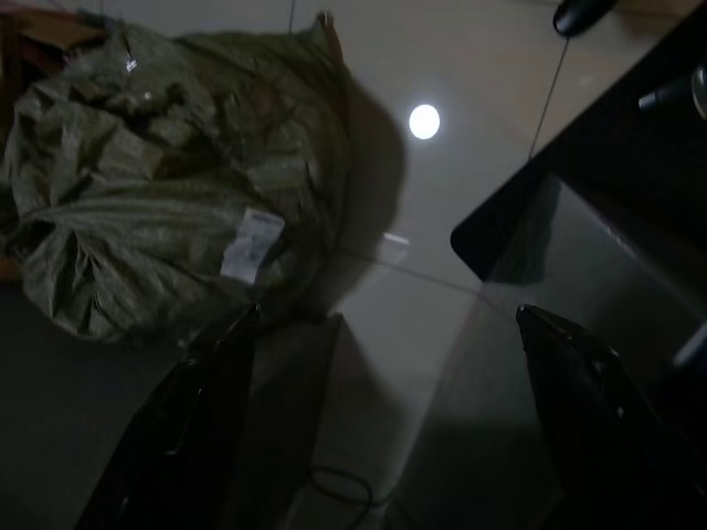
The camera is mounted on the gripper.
Quick one: depth of point (60, 99) in inches?
22.6 inches
Is it the case that point (50, 144) is closer to the camera than point (452, 117)?
yes
What's the distance from my viewpoint to point (461, 258) in inches?
37.7 inches
